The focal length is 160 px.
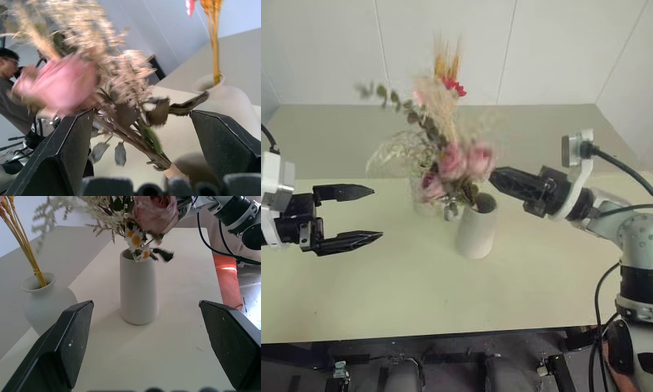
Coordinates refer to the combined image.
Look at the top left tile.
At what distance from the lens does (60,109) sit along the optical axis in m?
0.12

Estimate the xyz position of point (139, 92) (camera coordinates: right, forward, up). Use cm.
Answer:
(1.0, 14.3, 0.4)

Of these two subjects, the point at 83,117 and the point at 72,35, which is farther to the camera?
the point at 72,35

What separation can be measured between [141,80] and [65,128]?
84mm

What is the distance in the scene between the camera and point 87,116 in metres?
0.09

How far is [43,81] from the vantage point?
111 mm

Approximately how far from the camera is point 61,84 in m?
0.11

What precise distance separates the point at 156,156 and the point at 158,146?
0.01 m

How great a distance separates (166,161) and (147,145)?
0.131 ft

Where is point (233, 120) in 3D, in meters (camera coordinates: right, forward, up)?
(0.050, 0.076, -0.011)

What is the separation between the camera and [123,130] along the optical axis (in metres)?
0.15

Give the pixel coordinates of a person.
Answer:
(8, 61)

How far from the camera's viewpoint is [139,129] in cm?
18.1

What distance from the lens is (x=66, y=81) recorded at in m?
0.11

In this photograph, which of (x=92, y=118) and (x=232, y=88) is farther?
(x=232, y=88)

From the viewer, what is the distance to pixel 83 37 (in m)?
0.12

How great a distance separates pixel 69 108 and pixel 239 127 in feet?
0.34

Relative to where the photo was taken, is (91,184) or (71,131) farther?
(71,131)
